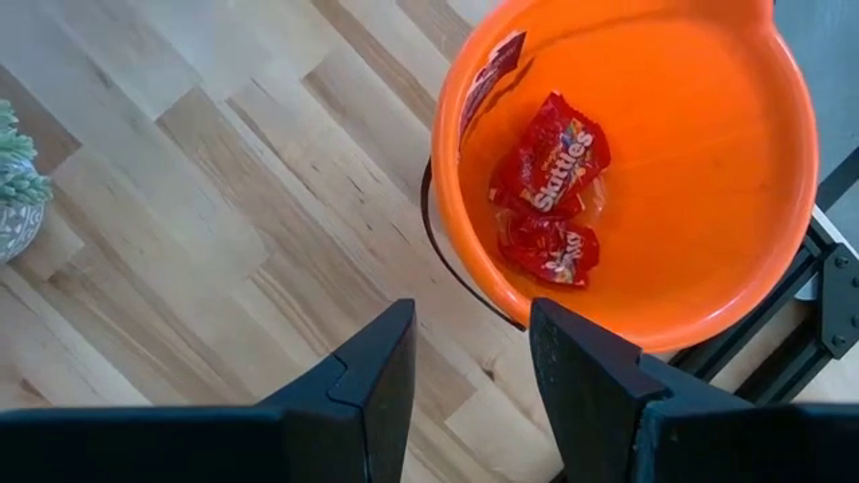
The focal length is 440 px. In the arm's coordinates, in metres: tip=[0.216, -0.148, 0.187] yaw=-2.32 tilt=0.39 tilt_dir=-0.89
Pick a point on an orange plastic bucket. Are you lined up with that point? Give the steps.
Orange plastic bucket: at (675, 69)
Going straight down, the gripper lands at: (437, 275)
Offset right in the image ≈ 0.114 m
Offset up in the image ≈ 0.109 m
Image right, in the arm's axes = (cos(yaw), sin(yaw)) = (cos(-2.32), sin(-2.32)) = (-0.681, -0.732)
Image up, in the arm's axes = (-sin(yaw), cos(yaw)) = (0.732, -0.681)
Move = offset right * image right + offset up * image up = 0.114 * (-0.681, -0.732) + 0.109 * (0.732, -0.681) = (0.002, -0.158) m
Goal = tip + move = (0.216, -0.148) + (0.002, -0.158) = (0.218, -0.306) m
Length of the move = sqrt(0.002^2 + (-0.158)^2) = 0.158 m
Lined up (within 0.02 m)? 0.158 >= 0.02, so no
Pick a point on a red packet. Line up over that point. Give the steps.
Red packet: at (559, 156)
Going straight down, the gripper lands at: (437, 275)
Offset right in the image ≈ 0.079 m
Offset up in the image ≈ 0.080 m
Image right, in the arm's axes = (cos(yaw), sin(yaw)) = (cos(-2.32), sin(-2.32)) = (-0.681, -0.732)
Image up, in the arm's axes = (-sin(yaw), cos(yaw)) = (0.732, -0.681)
Move = offset right * image right + offset up * image up = 0.079 * (-0.681, -0.732) + 0.080 * (0.732, -0.681) = (0.005, -0.112) m
Goal = tip + move = (0.216, -0.148) + (0.005, -0.112) = (0.221, -0.260) m
Length of the move = sqrt(0.005^2 + (-0.112)^2) = 0.112 m
Already lined up (within 0.02 m)? 0.112 >= 0.02, so no
